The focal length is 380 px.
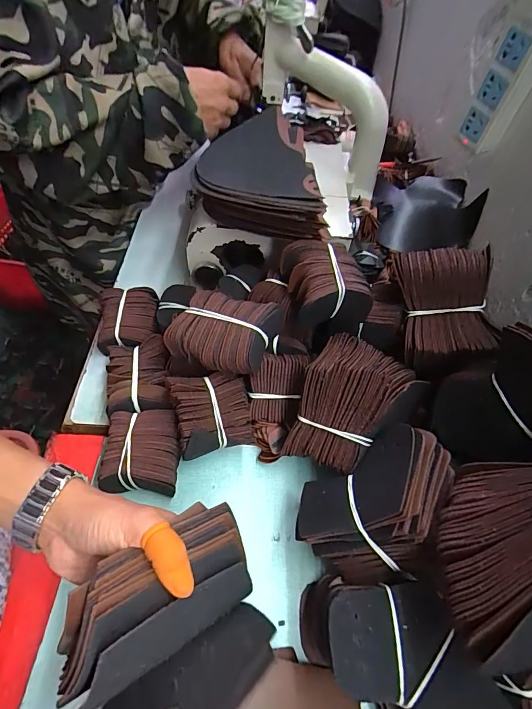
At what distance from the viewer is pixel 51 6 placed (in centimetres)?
43.9

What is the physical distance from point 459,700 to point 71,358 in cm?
147.1

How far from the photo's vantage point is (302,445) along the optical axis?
1.298 feet

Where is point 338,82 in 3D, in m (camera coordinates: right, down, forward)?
(0.100, -0.373, 0.517)

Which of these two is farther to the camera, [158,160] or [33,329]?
[33,329]

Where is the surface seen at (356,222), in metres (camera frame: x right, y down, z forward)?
(0.127, -0.185, 0.528)

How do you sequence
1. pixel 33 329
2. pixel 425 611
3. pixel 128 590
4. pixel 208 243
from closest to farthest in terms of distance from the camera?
1. pixel 128 590
2. pixel 425 611
3. pixel 208 243
4. pixel 33 329

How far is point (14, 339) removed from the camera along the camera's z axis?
147.5 centimetres

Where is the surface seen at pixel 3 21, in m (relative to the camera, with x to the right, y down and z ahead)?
(-0.270, -0.342, 0.388)

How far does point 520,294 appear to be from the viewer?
0.453 meters

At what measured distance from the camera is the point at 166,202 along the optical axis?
0.758 metres

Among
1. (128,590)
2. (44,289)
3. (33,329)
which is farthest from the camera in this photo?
(33,329)

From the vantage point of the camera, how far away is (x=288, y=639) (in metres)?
0.349

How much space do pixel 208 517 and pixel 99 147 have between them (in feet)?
1.579

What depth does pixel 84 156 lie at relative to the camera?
49.0 centimetres

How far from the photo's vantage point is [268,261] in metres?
0.530

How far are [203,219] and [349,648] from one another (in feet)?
1.520

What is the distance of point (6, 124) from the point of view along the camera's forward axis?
0.396 metres

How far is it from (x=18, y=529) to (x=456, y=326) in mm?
432

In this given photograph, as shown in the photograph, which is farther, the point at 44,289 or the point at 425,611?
the point at 44,289

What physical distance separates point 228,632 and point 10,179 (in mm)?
721

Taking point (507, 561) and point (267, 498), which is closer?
point (507, 561)

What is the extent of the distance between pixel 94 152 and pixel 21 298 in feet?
3.889
